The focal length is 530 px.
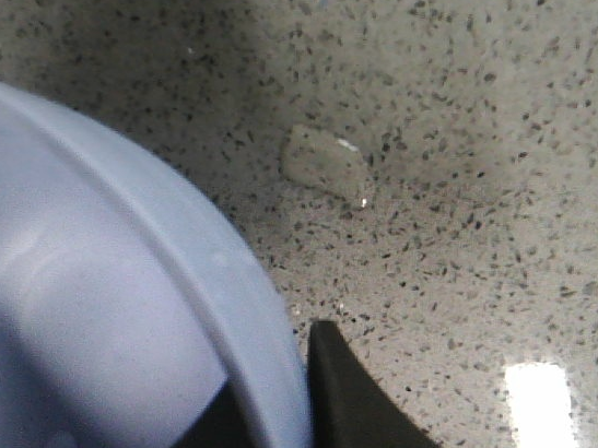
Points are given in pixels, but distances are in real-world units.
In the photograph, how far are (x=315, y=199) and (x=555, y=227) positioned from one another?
0.07m

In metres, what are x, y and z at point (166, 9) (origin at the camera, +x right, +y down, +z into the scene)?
(-0.040, -0.065, 0.162)

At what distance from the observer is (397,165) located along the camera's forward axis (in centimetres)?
16.1

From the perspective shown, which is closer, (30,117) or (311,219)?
(30,117)

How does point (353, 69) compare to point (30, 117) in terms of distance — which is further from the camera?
point (353, 69)

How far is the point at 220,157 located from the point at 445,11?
0.08 metres

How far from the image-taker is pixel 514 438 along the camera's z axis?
0.16 m

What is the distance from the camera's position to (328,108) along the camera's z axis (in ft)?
0.53

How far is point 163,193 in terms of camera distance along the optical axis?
3.82 inches

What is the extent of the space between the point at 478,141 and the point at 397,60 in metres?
0.03

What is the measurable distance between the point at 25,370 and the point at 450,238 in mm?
135

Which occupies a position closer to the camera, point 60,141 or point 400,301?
point 60,141

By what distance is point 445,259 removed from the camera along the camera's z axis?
0.16 metres

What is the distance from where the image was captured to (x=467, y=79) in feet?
0.52

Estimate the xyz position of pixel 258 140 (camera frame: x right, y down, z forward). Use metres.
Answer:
(-0.012, -0.026, 0.163)

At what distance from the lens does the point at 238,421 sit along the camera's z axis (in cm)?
7.8

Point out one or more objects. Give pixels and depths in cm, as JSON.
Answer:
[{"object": "light blue bowl", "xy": [74, 328], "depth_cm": 16.4}]

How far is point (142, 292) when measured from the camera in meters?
0.16
